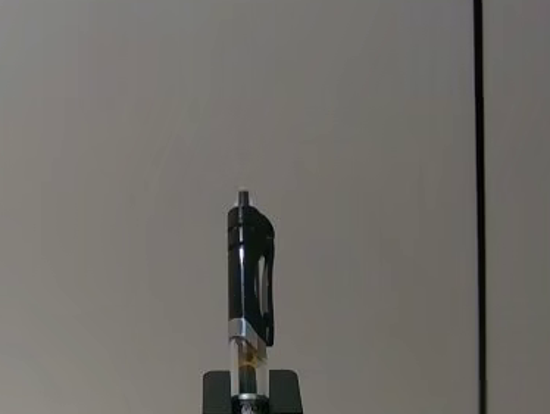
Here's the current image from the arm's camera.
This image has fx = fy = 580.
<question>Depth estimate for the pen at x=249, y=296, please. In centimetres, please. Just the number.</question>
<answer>18.0</answer>
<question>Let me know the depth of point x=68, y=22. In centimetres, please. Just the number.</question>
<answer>34.4</answer>
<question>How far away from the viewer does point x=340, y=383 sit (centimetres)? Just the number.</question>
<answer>36.9</answer>
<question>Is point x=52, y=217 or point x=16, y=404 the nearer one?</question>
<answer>point x=52, y=217</answer>
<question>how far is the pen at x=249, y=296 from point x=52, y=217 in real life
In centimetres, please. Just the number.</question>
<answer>25.2</answer>
